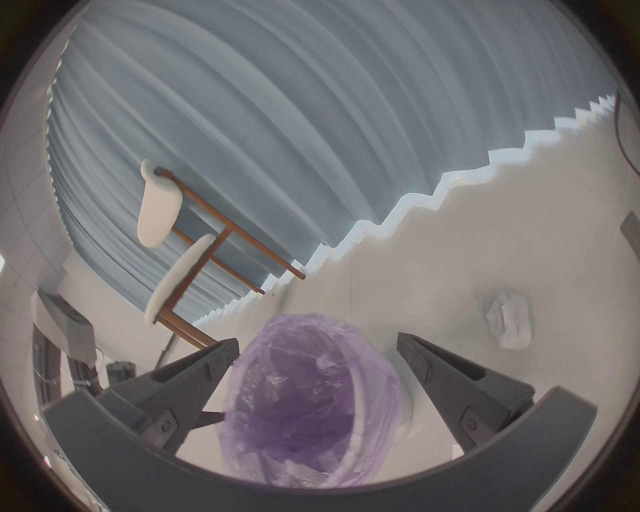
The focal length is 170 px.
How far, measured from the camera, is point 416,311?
0.358m

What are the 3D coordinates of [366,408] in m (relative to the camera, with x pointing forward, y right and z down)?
(0.108, 0.037, 0.122)

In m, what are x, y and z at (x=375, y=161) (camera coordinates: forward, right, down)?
(0.520, 0.186, -0.315)

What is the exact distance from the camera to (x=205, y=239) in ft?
1.636

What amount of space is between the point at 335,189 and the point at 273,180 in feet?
0.741

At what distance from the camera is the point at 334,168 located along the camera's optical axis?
19.54 inches

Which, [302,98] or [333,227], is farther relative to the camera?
[333,227]

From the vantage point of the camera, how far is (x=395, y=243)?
540 millimetres

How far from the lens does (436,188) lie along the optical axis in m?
0.515

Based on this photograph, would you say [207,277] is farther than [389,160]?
Yes

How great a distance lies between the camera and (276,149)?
503 mm

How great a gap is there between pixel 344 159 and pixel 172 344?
4.422 meters

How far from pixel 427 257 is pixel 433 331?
0.203 meters

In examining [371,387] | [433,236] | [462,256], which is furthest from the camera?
[433,236]

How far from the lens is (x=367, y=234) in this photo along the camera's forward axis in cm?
68.7

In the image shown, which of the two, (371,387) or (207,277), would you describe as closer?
(371,387)

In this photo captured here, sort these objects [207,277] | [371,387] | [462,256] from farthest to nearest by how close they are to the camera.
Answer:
[207,277]
[462,256]
[371,387]

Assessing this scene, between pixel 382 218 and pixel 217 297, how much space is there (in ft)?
4.093

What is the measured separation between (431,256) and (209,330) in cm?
168.8

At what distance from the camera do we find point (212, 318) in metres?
1.474

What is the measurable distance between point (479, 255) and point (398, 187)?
37.4 centimetres

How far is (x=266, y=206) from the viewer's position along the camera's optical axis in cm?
66.1

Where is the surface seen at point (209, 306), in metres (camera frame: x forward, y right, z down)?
(1.354, -0.980, 0.444)
